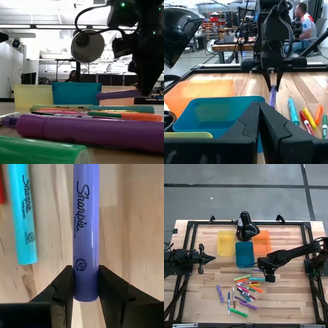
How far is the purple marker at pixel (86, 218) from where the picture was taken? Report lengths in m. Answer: 0.090
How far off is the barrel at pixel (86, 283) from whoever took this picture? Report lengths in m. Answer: 0.092
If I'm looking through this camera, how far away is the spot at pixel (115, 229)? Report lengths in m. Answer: 0.142
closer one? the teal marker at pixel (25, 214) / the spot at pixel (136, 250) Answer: teal marker at pixel (25, 214)
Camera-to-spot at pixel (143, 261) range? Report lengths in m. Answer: 0.148
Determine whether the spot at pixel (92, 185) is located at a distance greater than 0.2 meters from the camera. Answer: nope
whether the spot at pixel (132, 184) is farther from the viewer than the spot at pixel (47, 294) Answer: yep
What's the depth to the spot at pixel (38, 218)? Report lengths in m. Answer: 0.142
